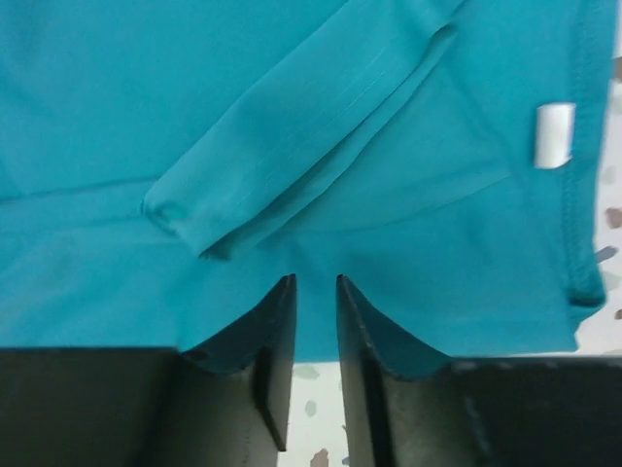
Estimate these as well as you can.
From the viewpoint of this photo, pixel <362, 63> is 16.4 centimetres away.
Straight-line distance, pixel <143, 147> to pixel <242, 54>: 6.7 centimetres.
From the lens, pixel <143, 147> is about 19.0 centimetres away.
Pixel <546, 21> has a depth from the camera of 15.5 centimetres.
Pixel <242, 54> appears at a camera distance of 17.2 centimetres.
Measured point to point, pixel <546, 21> and pixel <488, 203> are 7.7 centimetres apart.
From the look of it, pixel <488, 203> is 17.8 centimetres from the camera.
Along the camera's viewing axis, pixel <145, 314> is 21.9 centimetres out.
